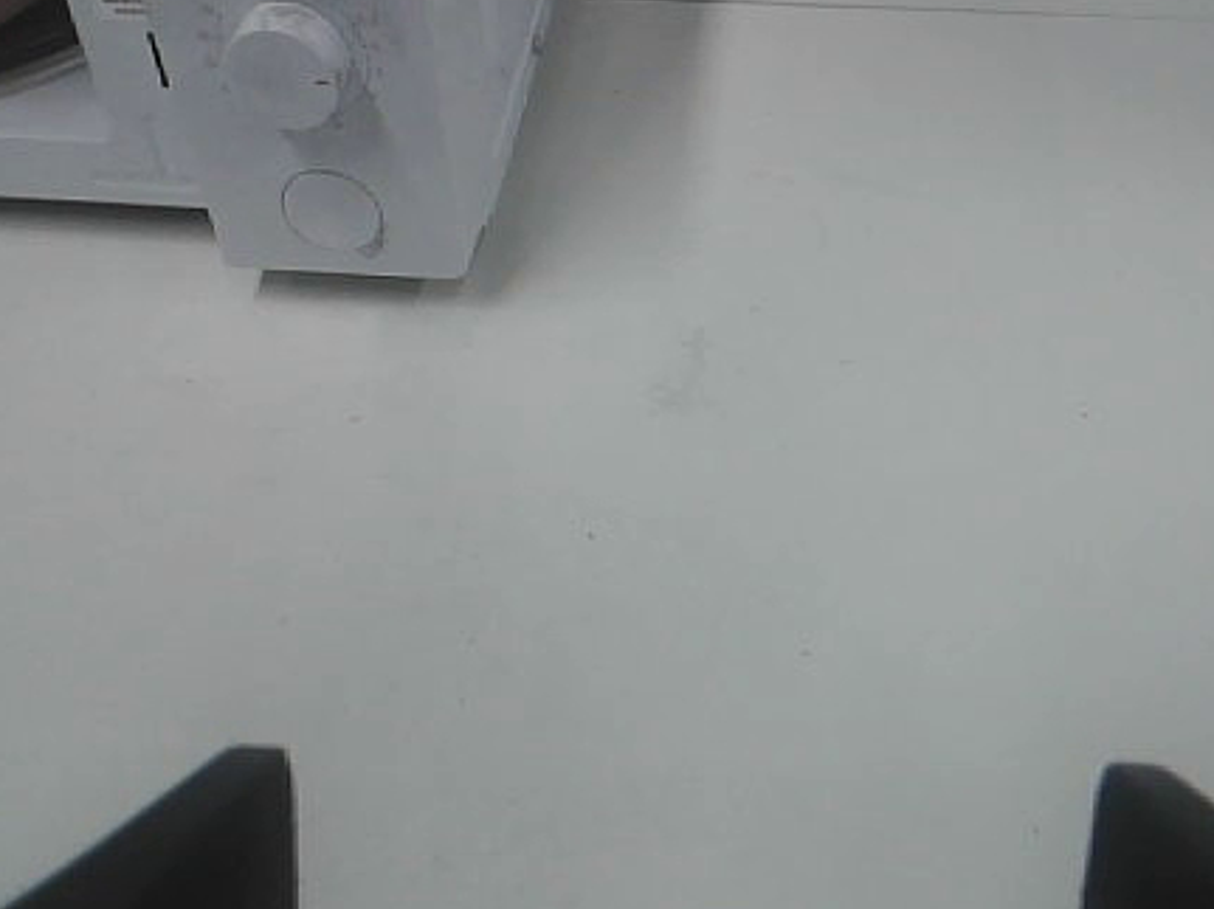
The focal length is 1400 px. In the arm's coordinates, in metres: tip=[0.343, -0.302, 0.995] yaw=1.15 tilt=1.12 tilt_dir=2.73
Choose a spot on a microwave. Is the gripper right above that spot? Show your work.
Microwave: at (409, 35)
Spot straight below the gripper: below the image
Error right in the image ≈ -0.090 m
Error up in the image ≈ 0.355 m
Image right, in the arm's axes = (cos(yaw), sin(yaw)) = (cos(1.15), sin(1.15)) = (0.408, 0.913)
Image up, in the arm's axes = (-sin(yaw), cos(yaw)) = (-0.913, 0.408)
Move = error right × image right + error up × image up = -0.090 × (0.408, 0.913) + 0.355 × (-0.913, 0.408) = (-0.361, 0.063) m
Target = tip + move = (0.343, -0.302) + (-0.361, 0.063) = (-0.018, -0.239) m
Distance to move = √((-0.361)² + 0.063²) = 0.366 m
Lined up (within 0.02 m)? 0.366 ≥ 0.02, so no
